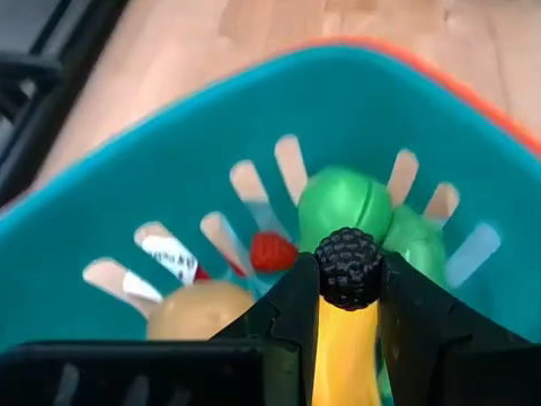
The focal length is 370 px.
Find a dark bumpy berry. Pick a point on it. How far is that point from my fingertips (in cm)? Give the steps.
Where the fingertips would meet: at (349, 270), depth ≈ 11.0 cm
Dark bumpy berry: at (348, 254), depth ≈ 10.2 cm
Forward = object depth - fingertip depth = 10.2 - 11.0 = -0.8 cm
Right of the fingertips ≈ -0.1 cm
Down from the fingertips ≈ -0.6 cm
Distance = √(forward² + right² + down²) = √((-0.8)² + (-0.1)² + (-0.6)²) = 1.0 cm
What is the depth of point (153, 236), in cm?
17.5
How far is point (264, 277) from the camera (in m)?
0.20
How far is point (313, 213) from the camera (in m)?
0.19
